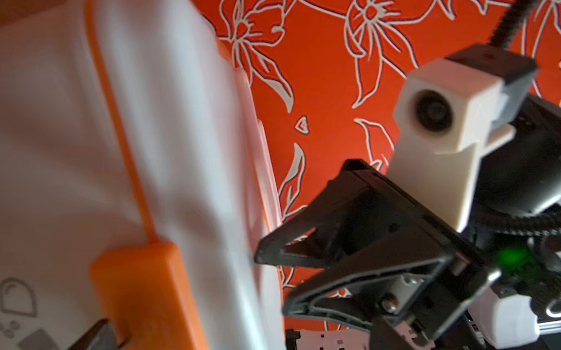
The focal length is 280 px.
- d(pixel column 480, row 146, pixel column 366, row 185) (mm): 59
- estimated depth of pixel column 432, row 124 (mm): 140
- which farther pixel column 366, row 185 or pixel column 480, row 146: pixel column 366, row 185
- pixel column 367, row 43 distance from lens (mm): 674
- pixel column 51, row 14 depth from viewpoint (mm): 80
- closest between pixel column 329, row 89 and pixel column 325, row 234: pixel column 325, row 234
